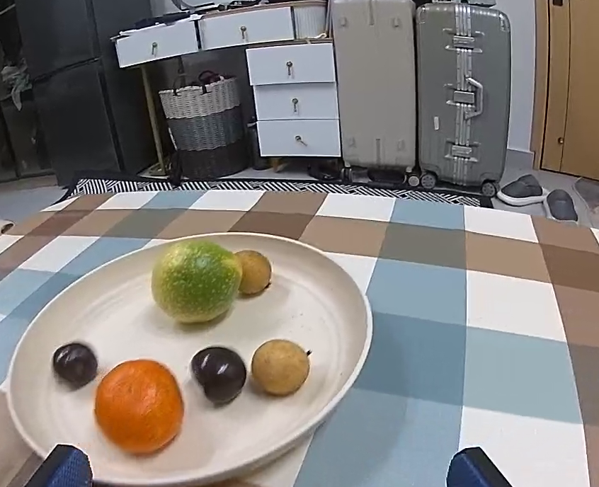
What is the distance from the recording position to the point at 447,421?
0.18 metres

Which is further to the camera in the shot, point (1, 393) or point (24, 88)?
point (24, 88)

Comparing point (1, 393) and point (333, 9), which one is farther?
point (333, 9)

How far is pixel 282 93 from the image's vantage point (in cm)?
168.5

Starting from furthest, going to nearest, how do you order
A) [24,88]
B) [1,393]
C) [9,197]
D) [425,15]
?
1. [9,197]
2. [24,88]
3. [425,15]
4. [1,393]

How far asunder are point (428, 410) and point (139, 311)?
189mm

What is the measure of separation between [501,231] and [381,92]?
1354 millimetres

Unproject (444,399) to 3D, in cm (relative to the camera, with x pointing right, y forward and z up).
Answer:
(7.1, 19.2, -7.2)

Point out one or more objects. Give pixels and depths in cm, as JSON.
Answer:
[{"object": "small tan fruit", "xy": [282, 367], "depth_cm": 18.8}, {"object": "green-yellow citrus", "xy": [193, 280], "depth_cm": 22.6}, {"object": "cream plate", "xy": [340, 296], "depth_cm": 24.5}, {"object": "counter", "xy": [496, 338], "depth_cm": 22.8}]

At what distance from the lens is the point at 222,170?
75.40 inches

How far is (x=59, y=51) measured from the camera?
1783 mm

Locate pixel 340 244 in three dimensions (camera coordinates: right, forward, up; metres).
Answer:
(0.031, 0.337, -0.001)

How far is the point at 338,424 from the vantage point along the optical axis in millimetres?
184

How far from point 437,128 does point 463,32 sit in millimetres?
392

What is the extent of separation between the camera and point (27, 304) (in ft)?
0.98

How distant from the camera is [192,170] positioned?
1.93 metres

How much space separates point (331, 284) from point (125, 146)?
204.1 cm

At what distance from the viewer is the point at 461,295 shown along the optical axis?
26.9cm
